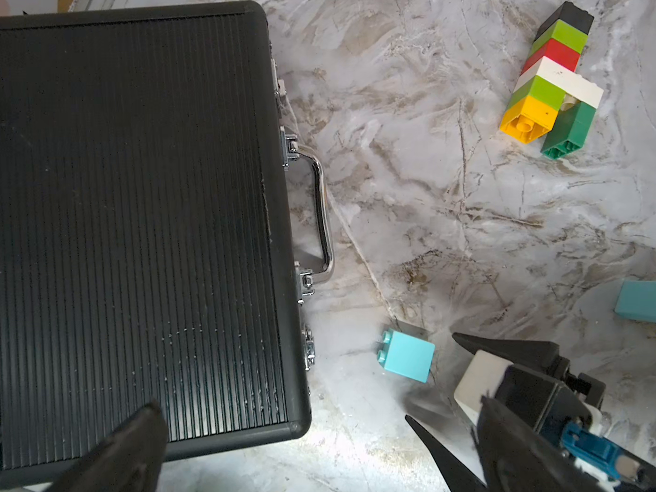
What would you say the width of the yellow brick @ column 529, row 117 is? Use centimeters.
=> about 4.0 centimeters
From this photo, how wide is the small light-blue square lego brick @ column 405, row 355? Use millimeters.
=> about 43 millimeters
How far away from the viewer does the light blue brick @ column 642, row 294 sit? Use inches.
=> about 11.3 inches
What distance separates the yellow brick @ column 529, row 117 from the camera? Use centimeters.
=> about 28.3 centimeters
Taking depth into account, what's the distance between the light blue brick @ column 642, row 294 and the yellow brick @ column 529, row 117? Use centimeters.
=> about 18.3 centimeters
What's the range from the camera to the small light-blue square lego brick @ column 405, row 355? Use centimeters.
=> about 26.9 centimeters
